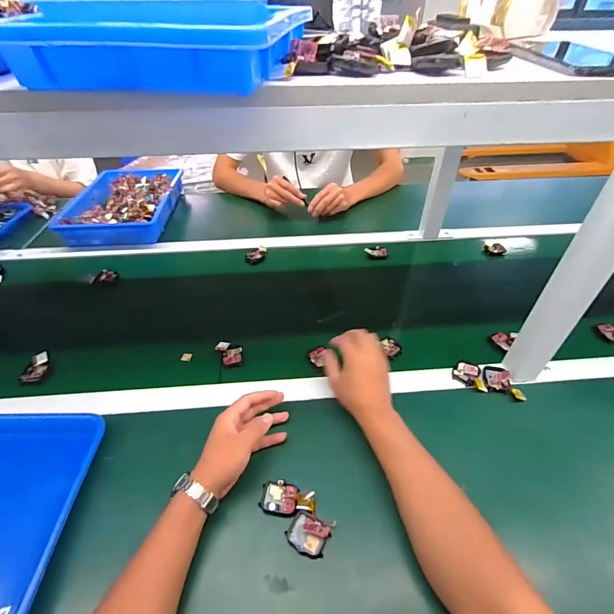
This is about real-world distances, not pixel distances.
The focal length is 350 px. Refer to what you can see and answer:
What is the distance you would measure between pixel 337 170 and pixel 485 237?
512 mm

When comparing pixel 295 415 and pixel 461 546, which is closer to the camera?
pixel 461 546

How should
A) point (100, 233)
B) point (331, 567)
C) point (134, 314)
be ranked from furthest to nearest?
point (100, 233)
point (134, 314)
point (331, 567)

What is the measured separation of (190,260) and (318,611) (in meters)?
0.708

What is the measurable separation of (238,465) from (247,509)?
5.3cm

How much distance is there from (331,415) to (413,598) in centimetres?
21.3

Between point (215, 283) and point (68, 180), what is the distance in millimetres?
652

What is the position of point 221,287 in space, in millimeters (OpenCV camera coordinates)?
(-192, -44, 795)

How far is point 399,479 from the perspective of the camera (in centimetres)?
41.4

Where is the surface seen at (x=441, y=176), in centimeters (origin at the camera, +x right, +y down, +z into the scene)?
(29.6, -28.7, 78.0)

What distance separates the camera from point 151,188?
3.106ft

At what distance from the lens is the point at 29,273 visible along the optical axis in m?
0.824

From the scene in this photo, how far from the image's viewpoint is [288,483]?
44.9 centimetres

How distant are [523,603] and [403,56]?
1.668 feet

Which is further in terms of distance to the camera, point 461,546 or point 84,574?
point 84,574

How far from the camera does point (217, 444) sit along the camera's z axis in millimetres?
431

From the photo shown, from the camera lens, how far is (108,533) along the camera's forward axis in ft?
1.421

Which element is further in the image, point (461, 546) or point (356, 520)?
point (356, 520)

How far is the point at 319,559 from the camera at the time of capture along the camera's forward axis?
40.1cm

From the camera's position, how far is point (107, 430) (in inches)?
19.25

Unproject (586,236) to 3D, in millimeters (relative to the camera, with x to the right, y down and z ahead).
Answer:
(330, -83, 418)

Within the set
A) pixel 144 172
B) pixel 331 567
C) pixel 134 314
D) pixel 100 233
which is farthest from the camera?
pixel 144 172

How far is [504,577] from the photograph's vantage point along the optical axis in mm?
319
